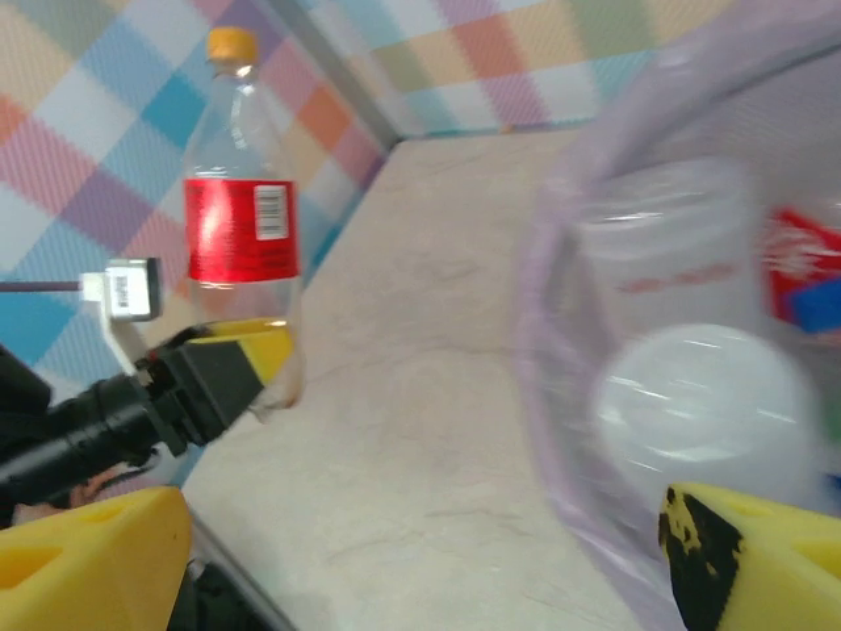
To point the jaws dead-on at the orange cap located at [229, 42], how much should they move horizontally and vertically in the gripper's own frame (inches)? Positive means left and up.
4.5, 3.3
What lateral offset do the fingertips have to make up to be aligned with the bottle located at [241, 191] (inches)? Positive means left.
4.2
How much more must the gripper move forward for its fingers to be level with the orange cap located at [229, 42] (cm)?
27.9
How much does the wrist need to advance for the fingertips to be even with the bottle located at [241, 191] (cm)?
24.3
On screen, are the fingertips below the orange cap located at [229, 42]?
yes
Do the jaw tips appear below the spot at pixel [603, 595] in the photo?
no
